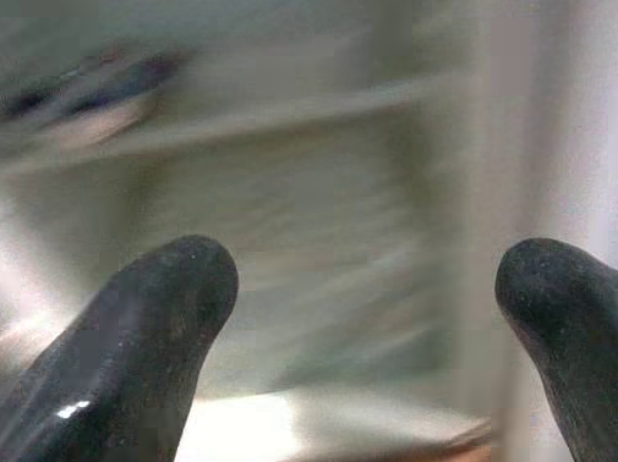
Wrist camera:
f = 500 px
Query: Measured from the camera, is point [504, 98] farther than point [596, 307]? Return a boolean.
Result: true
Query: Does point [585, 423] lie beyond 3.9 cm of the camera? Return a boolean.
Result: true
Query: What distance separates point [504, 312] from the camera?
Result: approximately 10.3 cm
Query: Judging from the image, how far is point [585, 423] from point [160, 460]?
Result: approximately 6.5 cm
Query: How far is point [617, 446] from me, looking through this camera?
Result: approximately 6.6 cm
